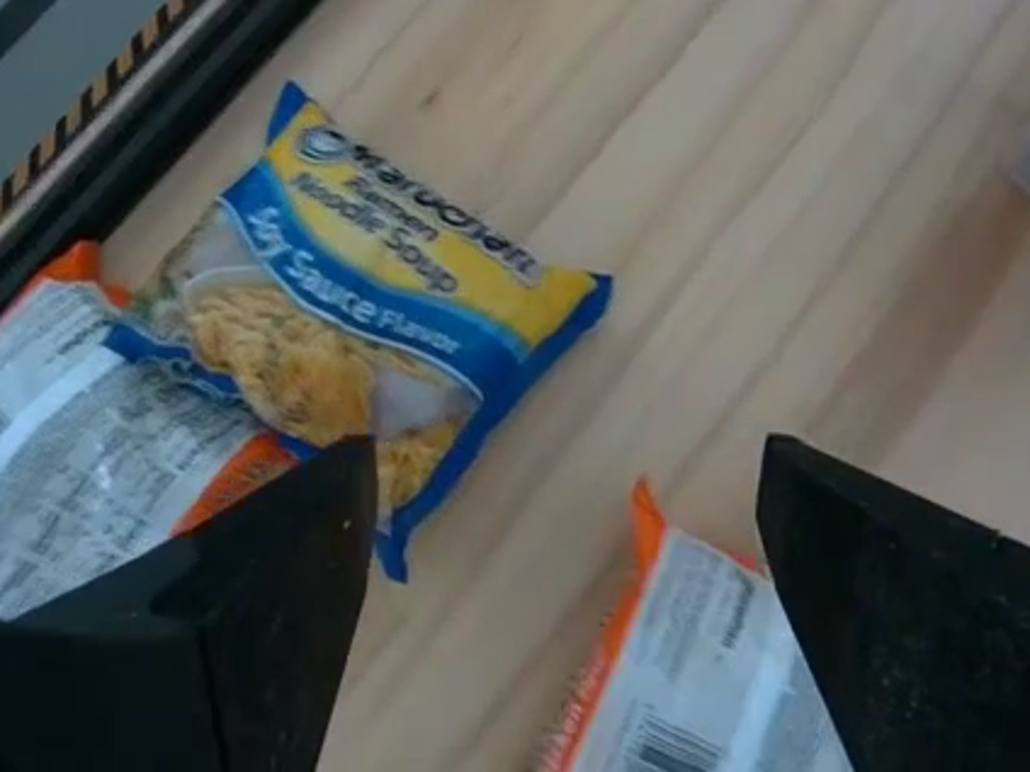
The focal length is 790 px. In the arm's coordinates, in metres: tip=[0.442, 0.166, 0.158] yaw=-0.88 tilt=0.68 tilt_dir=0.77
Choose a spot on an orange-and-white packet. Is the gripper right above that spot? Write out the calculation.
Orange-and-white packet: at (18, 443)
Spot straight below the gripper: (572, 555)
Offset right in the picture: about -0.174 m
Offset up in the picture: about 0.033 m
Picture right, in the arm's axes = (cos(yaw), sin(yaw)) = (cos(-0.88), sin(-0.88)) = (0.637, -0.771)
Picture up, in the arm's axes = (-sin(yaw), cos(yaw)) = (0.771, 0.637)
Move = offset right * picture right + offset up * picture up = -0.174 * (0.637, -0.771) + 0.033 * (0.771, 0.637) = (-0.085, 0.155) m
Target = tip + move = (0.442, 0.166) + (-0.085, 0.155) = (0.357, 0.321) m
Distance to move = sqrt((-0.085)^2 + 0.155^2) = 0.177 m
Lined up (within 0.02 m)? 0.177 >= 0.02, so no
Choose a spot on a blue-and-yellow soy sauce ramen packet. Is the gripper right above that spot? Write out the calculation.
Blue-and-yellow soy sauce ramen packet: at (370, 321)
Spot straight below the gripper: (572, 555)
Offset right in the picture: about -0.060 m
Offset up in the picture: about 0.066 m
Picture right, in the arm's axes = (cos(yaw), sin(yaw)) = (cos(-0.88), sin(-0.88)) = (0.637, -0.771)
Picture up, in the arm's axes = (-sin(yaw), cos(yaw)) = (0.771, 0.637)
Move = offset right * picture right + offset up * picture up = -0.060 * (0.637, -0.771) + 0.066 * (0.771, 0.637) = (0.013, 0.088) m
Target = tip + move = (0.442, 0.166) + (0.013, 0.088) = (0.455, 0.254) m
Distance to move = sqrt(0.013^2 + 0.088^2) = 0.089 m
Lined up (within 0.02 m)? 0.089 >= 0.02, so no
